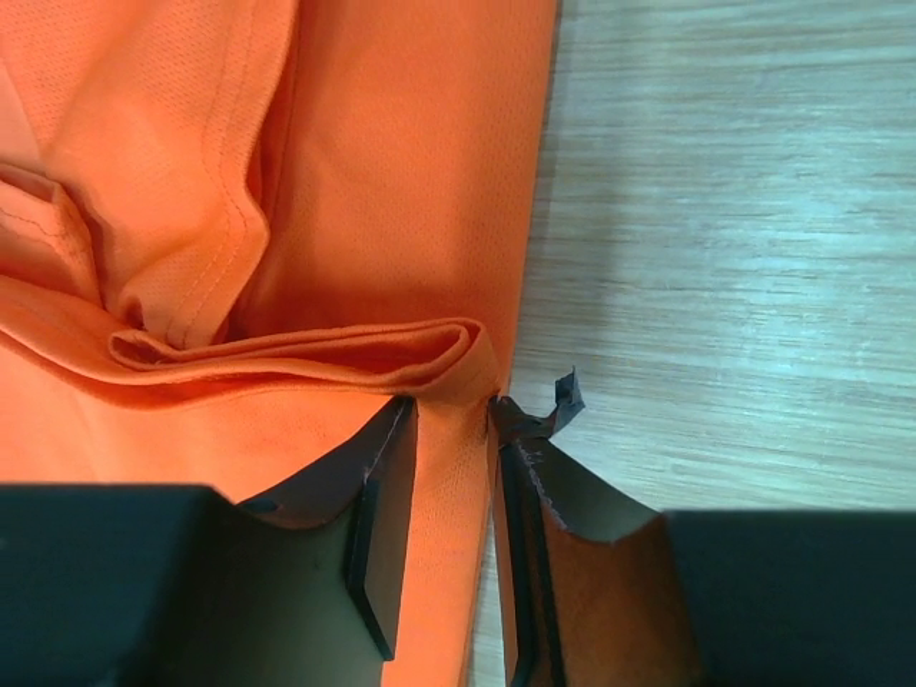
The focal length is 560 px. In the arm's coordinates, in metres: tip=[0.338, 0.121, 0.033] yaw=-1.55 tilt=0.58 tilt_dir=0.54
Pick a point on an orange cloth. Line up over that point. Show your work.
Orange cloth: at (265, 199)
Where the gripper would land: (449, 410)
Offset right in the picture ≈ -0.053 m
Offset up in the picture ≈ 0.053 m
Picture right, in the arm's axes = (cos(yaw), sin(yaw)) = (cos(-1.55), sin(-1.55)) = (0.021, -1.000)
Picture up, in the arm's axes = (-sin(yaw), cos(yaw)) = (1.000, 0.021)
Move = offset right × picture right + offset up × picture up = -0.053 × (0.021, -1.000) + 0.053 × (1.000, 0.021) = (0.052, 0.054) m
New position = tip + move = (0.338, 0.121) + (0.052, 0.054) = (0.390, 0.175) m
Distance to move = √(0.052² + 0.054²) = 0.075 m
Lined up to begin with (within 0.02 m)? 0.075 ≥ 0.02, so no
